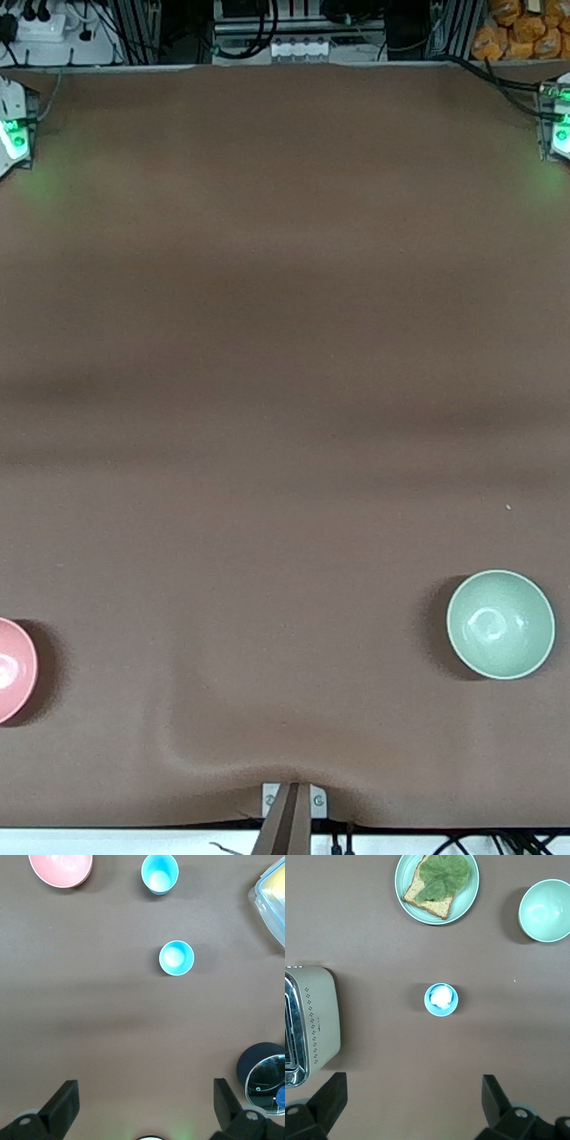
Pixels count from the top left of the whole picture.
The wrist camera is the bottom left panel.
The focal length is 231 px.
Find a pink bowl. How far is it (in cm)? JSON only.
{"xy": [61, 868], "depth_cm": 53.1}
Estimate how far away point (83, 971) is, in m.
0.589
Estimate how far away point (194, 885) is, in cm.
54.6
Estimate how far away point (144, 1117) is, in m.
0.683
